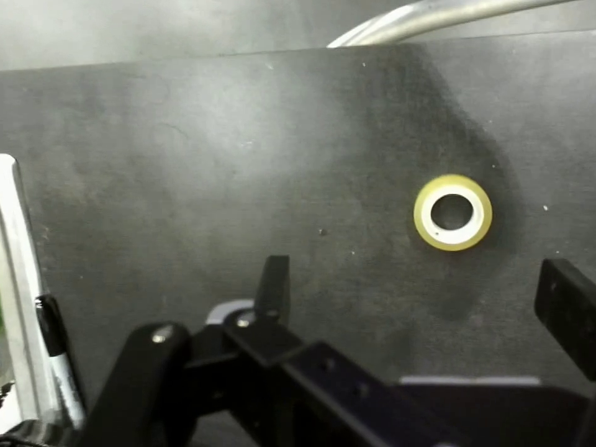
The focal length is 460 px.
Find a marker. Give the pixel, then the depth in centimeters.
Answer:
(61, 360), 37.7 centimeters

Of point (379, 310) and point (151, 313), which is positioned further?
point (151, 313)

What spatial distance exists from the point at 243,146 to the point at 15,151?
0.184 metres

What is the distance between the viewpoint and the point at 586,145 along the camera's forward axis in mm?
251

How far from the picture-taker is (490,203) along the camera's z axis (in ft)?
0.893

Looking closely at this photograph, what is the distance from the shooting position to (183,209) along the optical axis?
1.095 feet

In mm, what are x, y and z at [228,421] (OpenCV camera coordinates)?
(-54, 155, 361)

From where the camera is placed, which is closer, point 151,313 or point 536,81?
point 536,81

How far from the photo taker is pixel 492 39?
25.3 cm

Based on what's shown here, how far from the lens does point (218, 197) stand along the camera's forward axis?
0.324 metres

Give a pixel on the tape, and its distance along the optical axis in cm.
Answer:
(452, 239), 27.5 cm

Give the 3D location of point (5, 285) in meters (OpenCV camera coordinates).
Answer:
(-0.232, 0.049, 0.382)

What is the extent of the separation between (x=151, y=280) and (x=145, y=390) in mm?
276

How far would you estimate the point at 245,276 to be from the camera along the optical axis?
0.331m

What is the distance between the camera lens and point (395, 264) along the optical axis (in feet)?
0.977

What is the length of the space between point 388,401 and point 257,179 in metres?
0.247

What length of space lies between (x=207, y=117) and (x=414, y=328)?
200mm

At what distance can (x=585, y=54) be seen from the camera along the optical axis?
24.1 centimetres

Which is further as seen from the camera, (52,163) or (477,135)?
(52,163)
